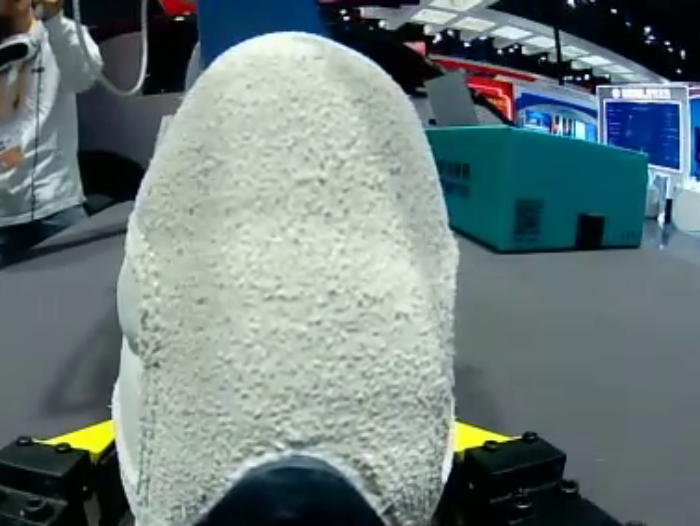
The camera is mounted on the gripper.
the spot at column 73, row 255 → the spot at column 127, row 82 length (meters) ... 2.3
the spot at column 164, row 261 ↔ the spot at column 414, row 84 distance (meters) ... 2.9
closer to viewer the spot at column 127, row 82 vs the spot at column 73, row 255 ... spot at column 73, row 255
lens-to-spot at column 43, row 285 distance (meters) ... 0.3
